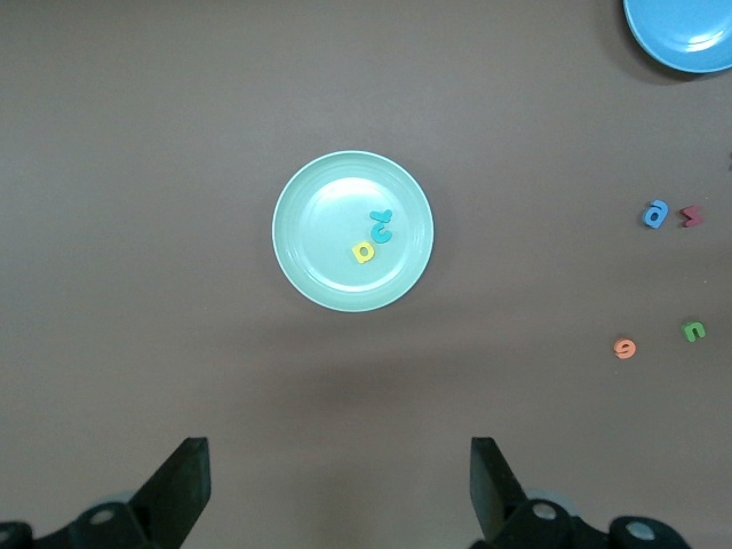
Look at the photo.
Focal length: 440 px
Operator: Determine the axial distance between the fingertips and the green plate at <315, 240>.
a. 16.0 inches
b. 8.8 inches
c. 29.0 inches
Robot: a. 16.0 inches
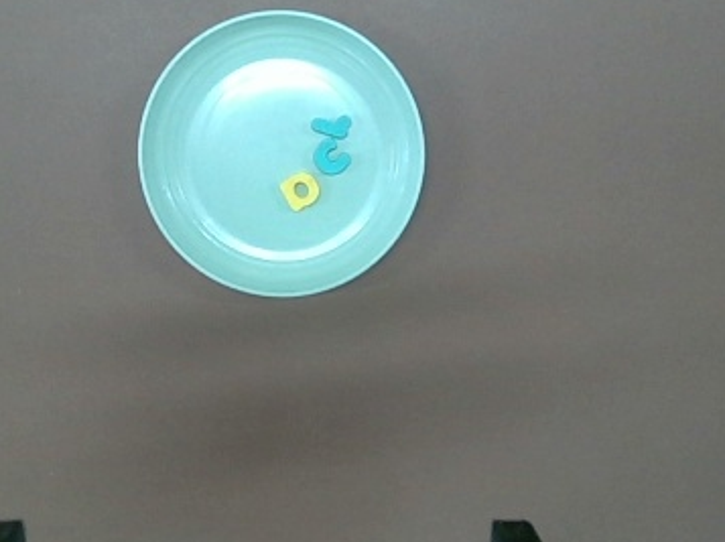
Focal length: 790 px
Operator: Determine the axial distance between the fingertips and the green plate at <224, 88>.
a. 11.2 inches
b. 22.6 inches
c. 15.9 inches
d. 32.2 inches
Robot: c. 15.9 inches
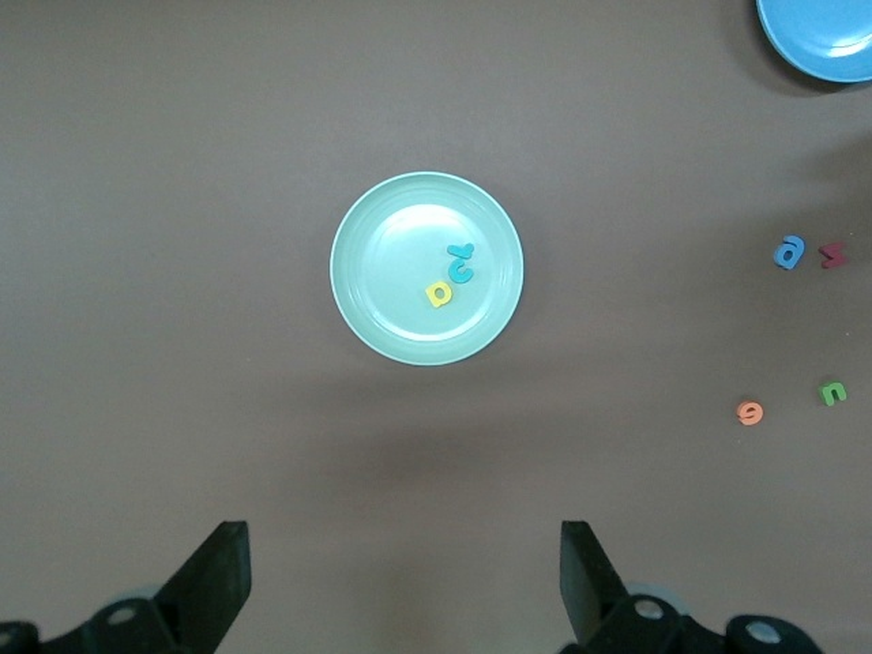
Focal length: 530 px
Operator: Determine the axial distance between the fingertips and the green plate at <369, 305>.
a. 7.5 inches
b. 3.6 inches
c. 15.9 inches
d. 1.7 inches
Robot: c. 15.9 inches
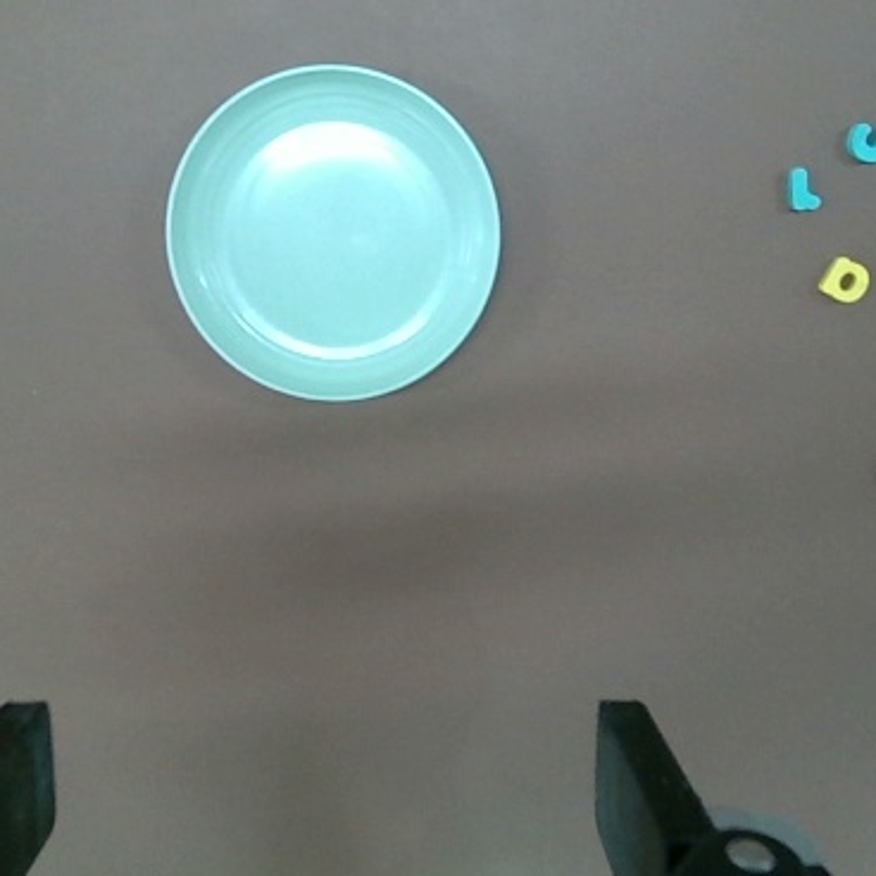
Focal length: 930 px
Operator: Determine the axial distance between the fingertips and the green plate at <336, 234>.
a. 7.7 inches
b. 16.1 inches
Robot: b. 16.1 inches
